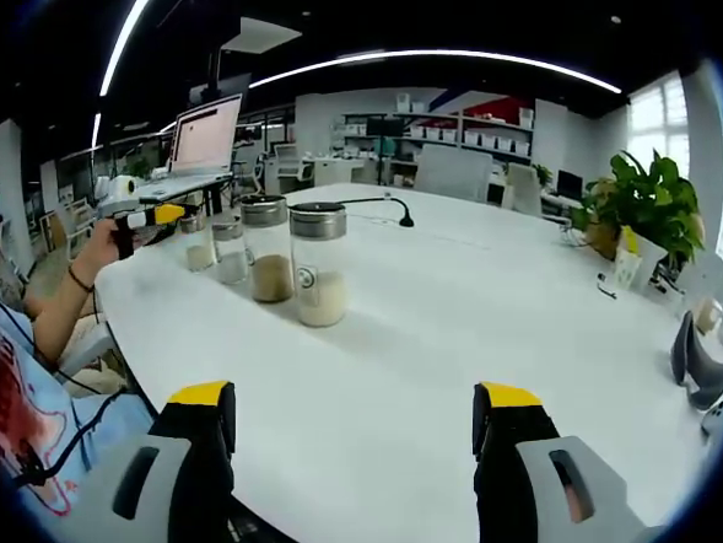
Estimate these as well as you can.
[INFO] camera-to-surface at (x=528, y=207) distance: 65 in.
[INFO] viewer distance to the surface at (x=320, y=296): 10 in.
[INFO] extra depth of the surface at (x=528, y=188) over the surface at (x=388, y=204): 29 in.
